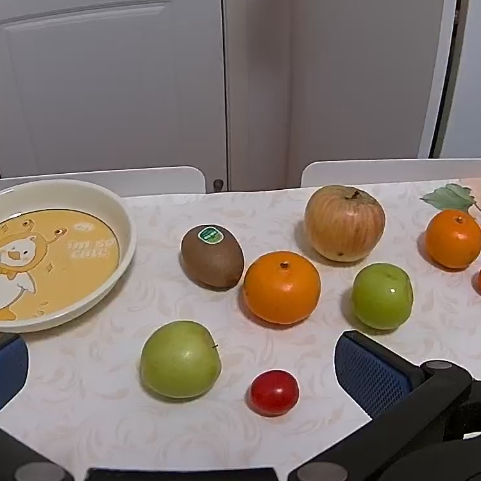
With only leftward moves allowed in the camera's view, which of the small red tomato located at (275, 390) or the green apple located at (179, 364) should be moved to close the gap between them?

the small red tomato

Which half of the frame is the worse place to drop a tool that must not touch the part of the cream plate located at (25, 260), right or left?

left

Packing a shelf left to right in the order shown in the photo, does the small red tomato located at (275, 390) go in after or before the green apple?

after

